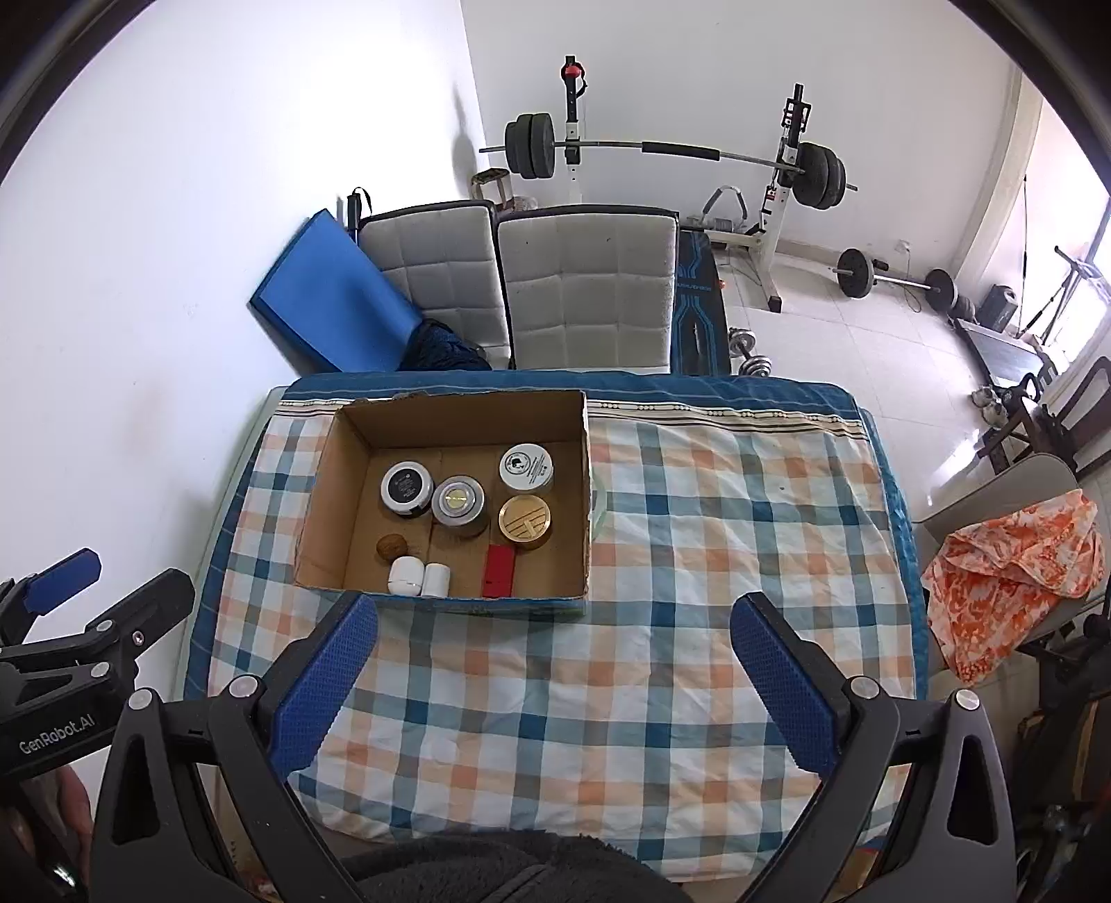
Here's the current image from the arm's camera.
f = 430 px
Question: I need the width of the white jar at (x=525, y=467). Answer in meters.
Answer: 0.068 m

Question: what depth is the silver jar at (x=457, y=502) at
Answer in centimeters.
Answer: 50.8 cm

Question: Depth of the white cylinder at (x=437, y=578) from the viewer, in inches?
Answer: 19.2 in

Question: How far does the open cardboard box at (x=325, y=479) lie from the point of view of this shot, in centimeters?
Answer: 50.7 cm

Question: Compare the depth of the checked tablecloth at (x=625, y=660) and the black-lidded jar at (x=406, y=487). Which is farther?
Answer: the black-lidded jar

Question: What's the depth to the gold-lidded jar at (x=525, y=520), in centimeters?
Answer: 50.8 cm

